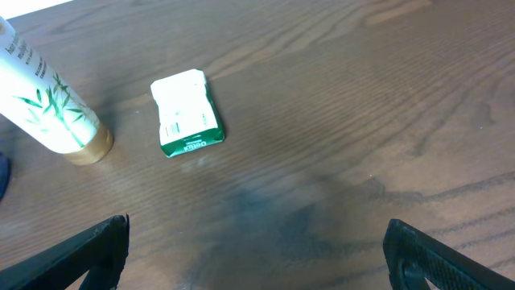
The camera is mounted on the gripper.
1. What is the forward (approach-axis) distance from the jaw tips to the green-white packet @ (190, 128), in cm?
14.7
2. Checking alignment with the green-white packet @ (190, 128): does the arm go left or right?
left
